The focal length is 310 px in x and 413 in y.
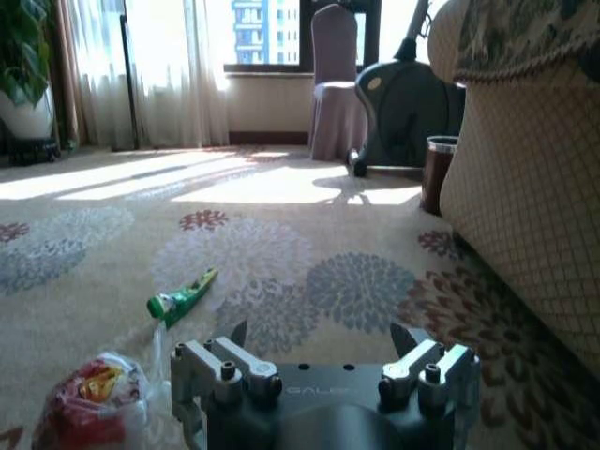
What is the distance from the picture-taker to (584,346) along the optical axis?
0.593 metres

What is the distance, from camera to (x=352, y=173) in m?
2.019

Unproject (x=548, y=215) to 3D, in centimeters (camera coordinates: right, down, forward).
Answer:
(56.8, -2.5, 70.7)

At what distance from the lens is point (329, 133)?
7.648 feet

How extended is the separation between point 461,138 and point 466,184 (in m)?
0.156

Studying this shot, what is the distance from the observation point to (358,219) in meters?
1.369

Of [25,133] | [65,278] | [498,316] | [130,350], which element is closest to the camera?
[130,350]

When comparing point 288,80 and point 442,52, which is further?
point 288,80

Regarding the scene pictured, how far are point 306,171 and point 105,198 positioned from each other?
3.784 ft

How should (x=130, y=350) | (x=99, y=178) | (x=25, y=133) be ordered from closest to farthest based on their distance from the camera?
(x=130, y=350) < (x=99, y=178) < (x=25, y=133)

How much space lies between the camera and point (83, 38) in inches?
100.72

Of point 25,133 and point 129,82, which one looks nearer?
point 25,133

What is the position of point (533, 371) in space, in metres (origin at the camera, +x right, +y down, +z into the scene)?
(0.507, 0.236, 0.673)

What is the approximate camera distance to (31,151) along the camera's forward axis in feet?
7.002

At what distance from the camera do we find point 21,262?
104.5 centimetres

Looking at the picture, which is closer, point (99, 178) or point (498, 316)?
point (498, 316)

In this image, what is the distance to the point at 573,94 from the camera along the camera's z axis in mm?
635

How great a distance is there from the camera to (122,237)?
1.207 metres

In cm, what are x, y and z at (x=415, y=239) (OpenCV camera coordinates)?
(43.8, 3.0, 120.5)

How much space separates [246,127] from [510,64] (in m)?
2.468

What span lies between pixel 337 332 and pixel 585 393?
518mm

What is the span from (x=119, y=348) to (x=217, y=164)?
1.583 meters

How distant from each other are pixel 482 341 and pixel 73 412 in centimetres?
83.6
